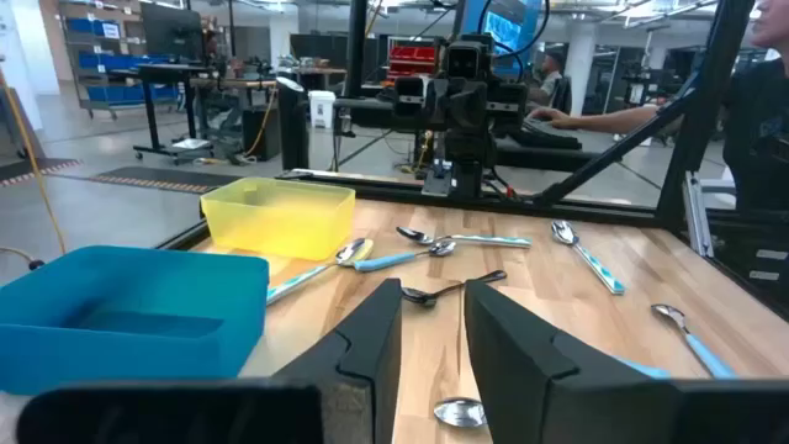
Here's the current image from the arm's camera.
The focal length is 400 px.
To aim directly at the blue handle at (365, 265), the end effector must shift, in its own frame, down.
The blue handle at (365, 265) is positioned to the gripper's left.
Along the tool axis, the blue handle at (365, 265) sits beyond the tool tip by 352 millimeters.
